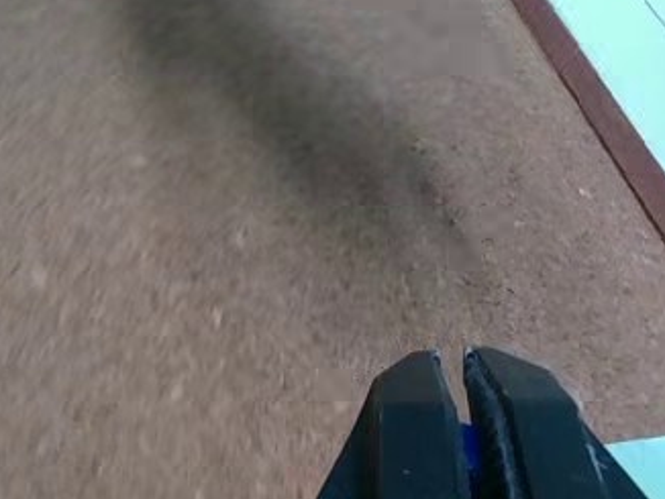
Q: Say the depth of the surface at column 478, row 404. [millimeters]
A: Roughly 88 millimeters.
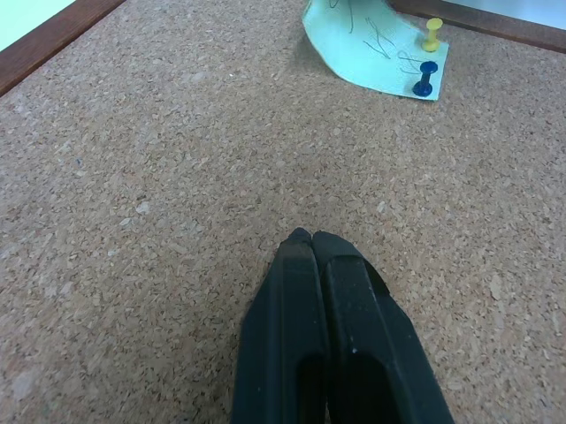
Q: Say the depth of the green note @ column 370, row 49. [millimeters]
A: Roughly 162 millimeters.
